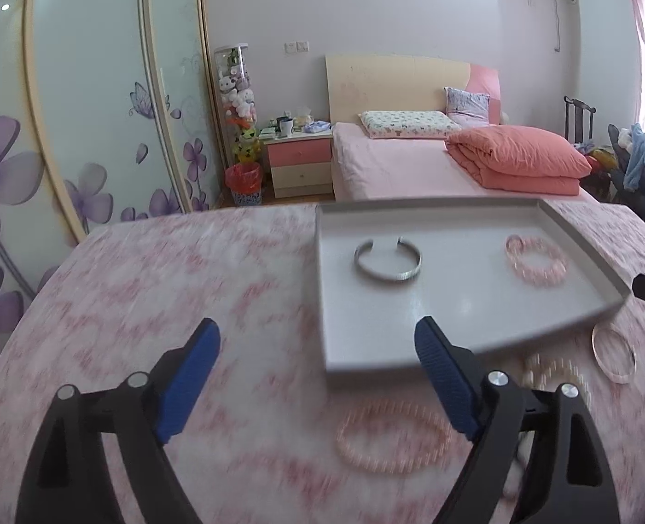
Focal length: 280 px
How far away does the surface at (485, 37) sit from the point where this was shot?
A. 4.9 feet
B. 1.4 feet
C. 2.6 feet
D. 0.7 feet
A
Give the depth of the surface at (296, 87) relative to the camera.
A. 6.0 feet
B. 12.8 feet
A
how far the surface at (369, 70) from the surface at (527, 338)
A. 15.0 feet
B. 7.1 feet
B
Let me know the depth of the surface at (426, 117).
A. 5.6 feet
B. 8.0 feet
A
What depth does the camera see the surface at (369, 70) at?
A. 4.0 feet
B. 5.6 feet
B
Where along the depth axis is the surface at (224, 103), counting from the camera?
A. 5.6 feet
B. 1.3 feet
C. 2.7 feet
A
